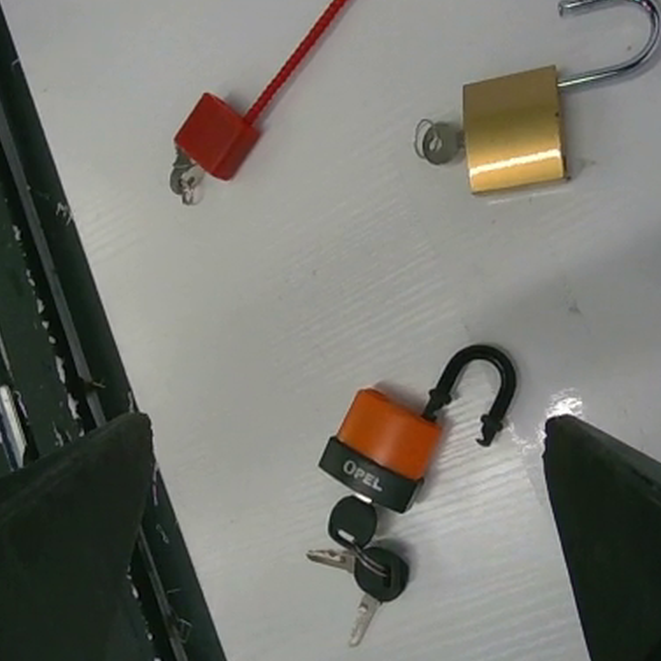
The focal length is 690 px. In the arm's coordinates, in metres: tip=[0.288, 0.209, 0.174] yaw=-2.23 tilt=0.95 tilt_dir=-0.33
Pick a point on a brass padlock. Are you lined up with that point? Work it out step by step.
Brass padlock: pixel (512, 137)
Spot straight below the gripper: (504, 390)
Offset right in the picture: about 0.006 m
Offset up in the picture: about 0.106 m
Picture right, in the arm's axes = (cos(yaw), sin(yaw)) = (cos(-2.23), sin(-2.23)) = (-0.612, -0.790)
Picture up, in the arm's axes = (-sin(yaw), cos(yaw)) = (0.790, -0.612)
Move = offset right * picture right + offset up * picture up = 0.006 * (-0.612, -0.790) + 0.106 * (0.790, -0.612) = (0.080, -0.070) m
Goal = tip + move = (0.288, 0.209) + (0.080, -0.070) = (0.368, 0.139) m
Length of the move = sqrt(0.080^2 + (-0.070)^2) = 0.106 m
Lined up (within 0.02 m)? 0.106 >= 0.02, so no
